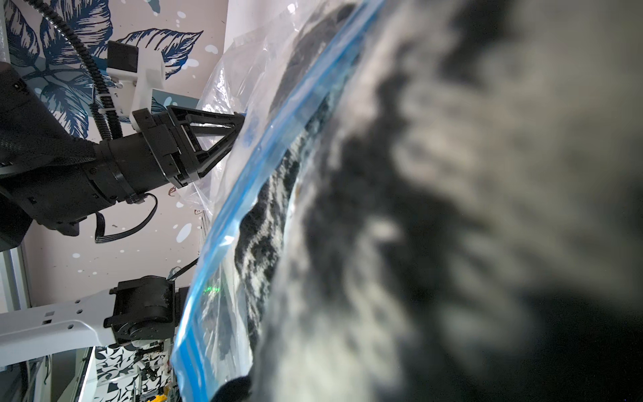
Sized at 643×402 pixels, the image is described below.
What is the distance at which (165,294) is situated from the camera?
0.367m

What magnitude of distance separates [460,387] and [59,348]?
445 mm

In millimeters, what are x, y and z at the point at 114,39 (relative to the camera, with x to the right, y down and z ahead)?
(-411, -297, 448)

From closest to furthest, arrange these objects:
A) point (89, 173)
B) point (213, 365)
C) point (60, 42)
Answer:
point (213, 365)
point (89, 173)
point (60, 42)

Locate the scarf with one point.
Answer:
(434, 208)

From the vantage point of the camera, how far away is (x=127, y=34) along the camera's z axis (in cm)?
45.4

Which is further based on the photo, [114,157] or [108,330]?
[108,330]

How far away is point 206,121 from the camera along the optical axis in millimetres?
221

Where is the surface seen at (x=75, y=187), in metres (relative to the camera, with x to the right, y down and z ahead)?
(-0.197, -0.009, 0.180)

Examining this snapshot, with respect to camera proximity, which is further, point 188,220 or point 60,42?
point 188,220

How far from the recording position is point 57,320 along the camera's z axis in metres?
0.287

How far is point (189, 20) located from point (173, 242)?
53.0 centimetres

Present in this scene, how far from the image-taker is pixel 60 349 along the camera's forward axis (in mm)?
279

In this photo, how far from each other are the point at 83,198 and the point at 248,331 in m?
0.199

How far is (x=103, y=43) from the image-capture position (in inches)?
17.43

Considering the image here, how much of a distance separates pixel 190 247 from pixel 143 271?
0.430 ft

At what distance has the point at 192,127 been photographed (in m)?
0.218

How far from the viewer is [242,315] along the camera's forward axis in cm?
8.9
